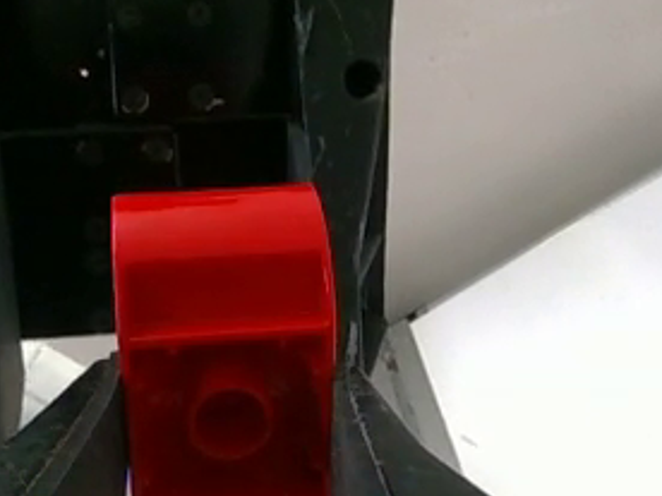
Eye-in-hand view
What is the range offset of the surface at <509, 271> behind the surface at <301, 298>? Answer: Approximately 60.9 cm.
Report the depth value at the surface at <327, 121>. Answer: Approximately 18.1 cm.
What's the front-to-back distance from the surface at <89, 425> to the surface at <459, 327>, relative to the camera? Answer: Approximately 61.6 cm.
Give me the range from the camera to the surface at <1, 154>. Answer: Approximately 19.4 cm.
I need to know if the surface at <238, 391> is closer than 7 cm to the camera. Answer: No.
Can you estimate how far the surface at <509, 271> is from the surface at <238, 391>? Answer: Approximately 62.7 cm.
